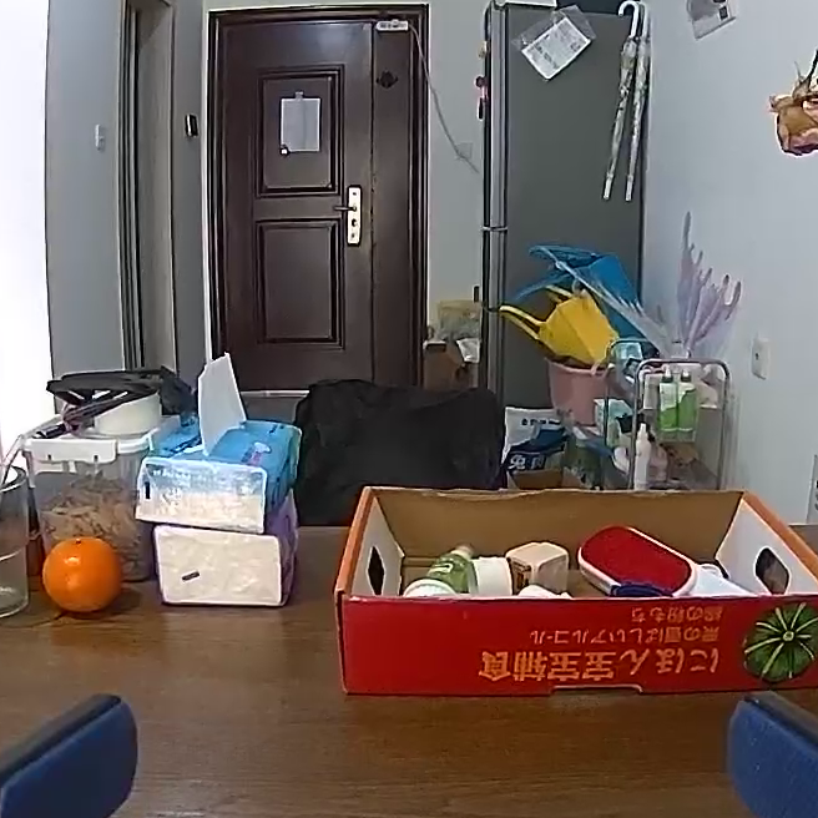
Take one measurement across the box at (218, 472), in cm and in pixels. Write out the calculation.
Actual size ≈ 7.0 cm
Opposite edges: (212, 528), (222, 436)
Size in pixels = √((222 − 212)² + (528 − 436)²) = 93 px
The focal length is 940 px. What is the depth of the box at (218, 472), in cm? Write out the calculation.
Depth = focal length × actual size ÷ size in pixels = 940 × 7.0 ÷ 93 = 70.8 cm
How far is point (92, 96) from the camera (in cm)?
301.7
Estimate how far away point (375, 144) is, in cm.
469.8
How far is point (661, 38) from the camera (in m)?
2.801
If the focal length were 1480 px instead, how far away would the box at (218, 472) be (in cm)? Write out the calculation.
Depth = focal length × actual size ÷ size in pixels = 1480 × 7.0 ÷ 93 = 111.4 cm
